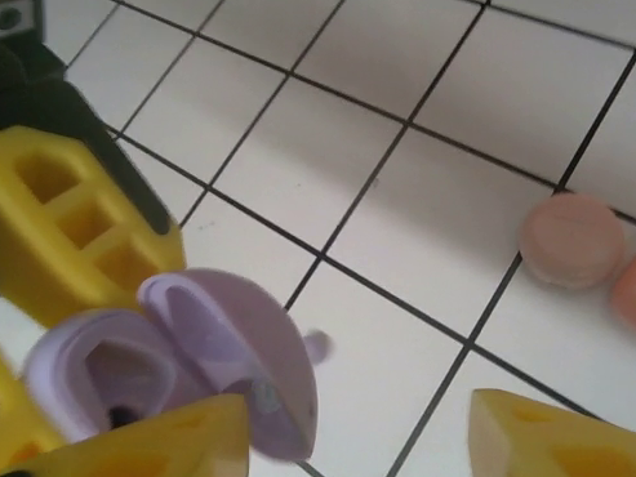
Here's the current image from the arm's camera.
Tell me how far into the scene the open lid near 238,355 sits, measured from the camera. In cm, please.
9.4 centimetres.

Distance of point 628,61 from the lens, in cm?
28.6 centimetres.

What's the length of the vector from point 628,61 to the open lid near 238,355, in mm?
302 millimetres.

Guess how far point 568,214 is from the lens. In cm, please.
25.0 centimetres.

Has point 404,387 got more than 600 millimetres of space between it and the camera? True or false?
False.

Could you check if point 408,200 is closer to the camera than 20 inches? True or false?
True.

